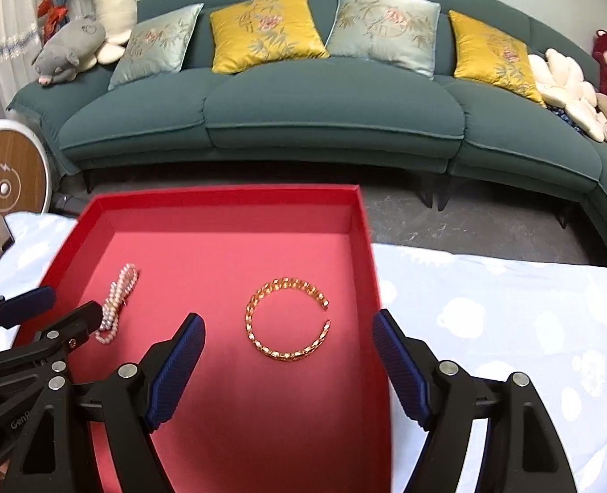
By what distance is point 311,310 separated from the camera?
185 millimetres

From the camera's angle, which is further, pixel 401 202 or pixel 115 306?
pixel 401 202

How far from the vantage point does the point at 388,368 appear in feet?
0.32

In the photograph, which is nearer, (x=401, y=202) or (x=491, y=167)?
(x=491, y=167)

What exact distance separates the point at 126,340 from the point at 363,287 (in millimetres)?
174

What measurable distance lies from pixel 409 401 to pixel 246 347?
117mm

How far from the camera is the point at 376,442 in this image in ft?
0.34

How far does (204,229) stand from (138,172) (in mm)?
1126

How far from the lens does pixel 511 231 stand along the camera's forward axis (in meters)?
0.78

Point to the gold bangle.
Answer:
(286,325)

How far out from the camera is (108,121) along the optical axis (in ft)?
2.19

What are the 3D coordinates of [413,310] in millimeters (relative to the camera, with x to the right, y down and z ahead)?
(80, 46, 184)

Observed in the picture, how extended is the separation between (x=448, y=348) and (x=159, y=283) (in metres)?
0.22

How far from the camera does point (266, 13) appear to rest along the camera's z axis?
757 mm

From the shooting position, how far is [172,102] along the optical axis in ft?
2.15

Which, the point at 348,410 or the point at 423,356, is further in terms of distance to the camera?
the point at 348,410

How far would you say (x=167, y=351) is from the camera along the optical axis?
3.23 inches

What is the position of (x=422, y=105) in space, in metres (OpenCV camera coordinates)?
(0.310, -0.356, 0.587)
